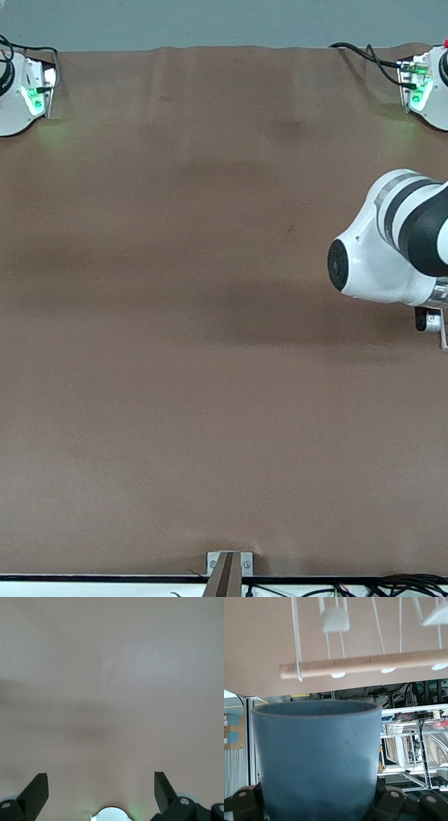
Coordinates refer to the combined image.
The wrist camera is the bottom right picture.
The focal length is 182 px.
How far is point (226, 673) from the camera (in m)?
0.568
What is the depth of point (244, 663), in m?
0.513
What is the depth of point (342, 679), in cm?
72.8
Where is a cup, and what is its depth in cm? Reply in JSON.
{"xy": [316, 758], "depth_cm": 8.0}
